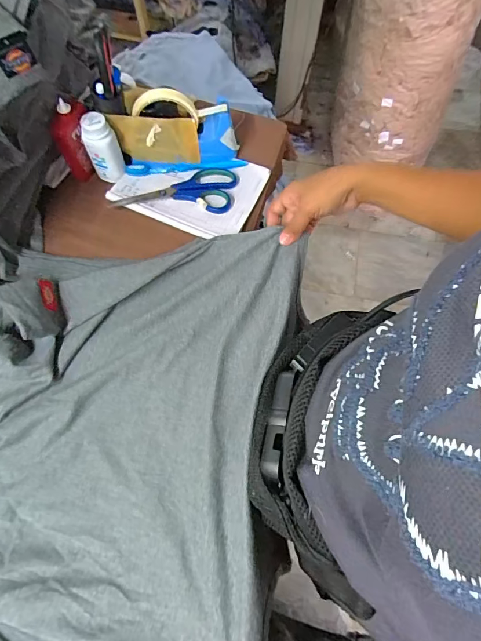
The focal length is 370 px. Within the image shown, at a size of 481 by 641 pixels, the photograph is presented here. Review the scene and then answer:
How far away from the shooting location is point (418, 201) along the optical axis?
41.2 centimetres

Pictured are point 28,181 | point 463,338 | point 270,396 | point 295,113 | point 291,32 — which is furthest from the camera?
point 295,113

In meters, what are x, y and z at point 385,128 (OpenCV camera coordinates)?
(0.491, -0.650, 1.266)

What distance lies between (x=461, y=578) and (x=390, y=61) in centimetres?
130.4

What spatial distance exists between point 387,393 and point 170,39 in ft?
3.003

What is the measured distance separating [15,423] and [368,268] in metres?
1.337

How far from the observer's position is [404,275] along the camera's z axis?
1451 millimetres

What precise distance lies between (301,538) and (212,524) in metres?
0.109

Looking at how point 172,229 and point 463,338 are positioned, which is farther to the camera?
point 172,229

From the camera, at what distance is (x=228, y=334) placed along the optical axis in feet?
1.566

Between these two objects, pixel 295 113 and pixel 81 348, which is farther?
pixel 295 113

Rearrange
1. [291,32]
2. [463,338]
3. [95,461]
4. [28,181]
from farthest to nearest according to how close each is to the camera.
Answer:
[291,32]
[28,181]
[95,461]
[463,338]

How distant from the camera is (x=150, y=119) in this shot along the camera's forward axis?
512mm

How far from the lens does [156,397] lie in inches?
18.37

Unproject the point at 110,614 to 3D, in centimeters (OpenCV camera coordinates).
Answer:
(-12.9, 29.1, 36.9)

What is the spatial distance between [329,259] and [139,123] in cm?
109.5

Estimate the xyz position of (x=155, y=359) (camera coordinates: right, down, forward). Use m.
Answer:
(-0.108, 0.049, 0.476)

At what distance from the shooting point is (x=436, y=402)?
189mm

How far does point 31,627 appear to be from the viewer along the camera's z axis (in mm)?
367

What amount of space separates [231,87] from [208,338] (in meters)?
0.630

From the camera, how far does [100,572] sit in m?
0.393

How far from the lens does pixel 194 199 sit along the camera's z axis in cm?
55.4

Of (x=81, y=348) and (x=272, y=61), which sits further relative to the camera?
(x=272, y=61)
